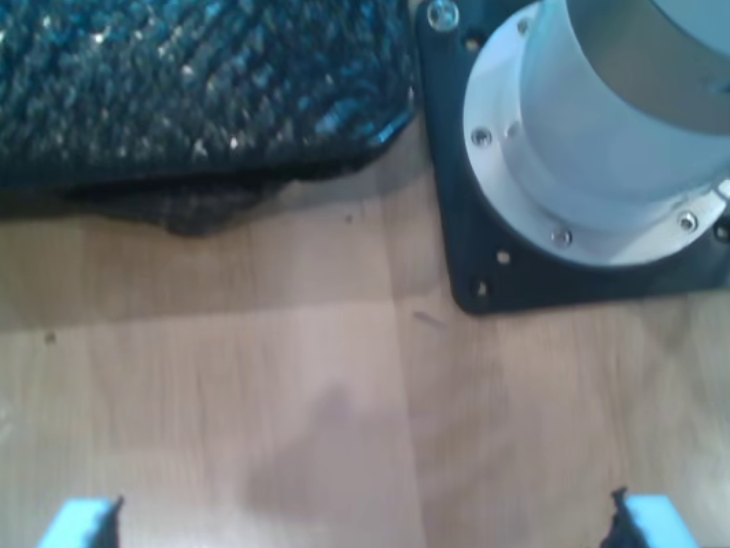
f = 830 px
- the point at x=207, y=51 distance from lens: 27 centimeters.
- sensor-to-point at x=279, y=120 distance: 27 centimeters.
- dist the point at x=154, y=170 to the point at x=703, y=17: 17 centimeters.
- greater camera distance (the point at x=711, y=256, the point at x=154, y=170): The point at x=711, y=256.
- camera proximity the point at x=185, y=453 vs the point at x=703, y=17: The point at x=703, y=17.
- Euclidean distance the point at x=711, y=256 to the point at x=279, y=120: 20 centimeters.
